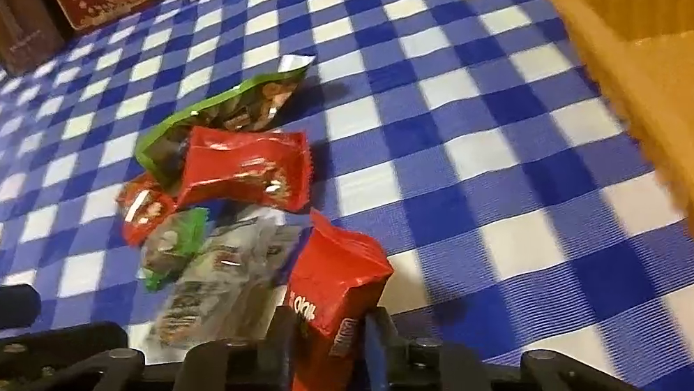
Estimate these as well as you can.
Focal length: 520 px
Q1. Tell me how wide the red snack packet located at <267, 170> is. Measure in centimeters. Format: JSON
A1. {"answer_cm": 3.5}

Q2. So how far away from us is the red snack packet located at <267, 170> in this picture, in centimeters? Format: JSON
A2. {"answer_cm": 23.7}

